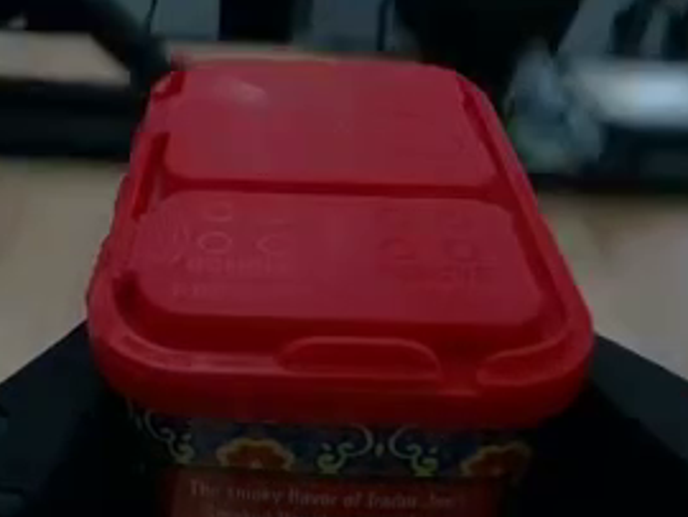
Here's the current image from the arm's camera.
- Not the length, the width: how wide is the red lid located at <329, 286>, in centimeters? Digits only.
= 4
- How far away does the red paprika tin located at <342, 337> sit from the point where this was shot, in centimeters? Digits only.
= 7
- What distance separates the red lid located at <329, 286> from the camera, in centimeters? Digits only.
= 7
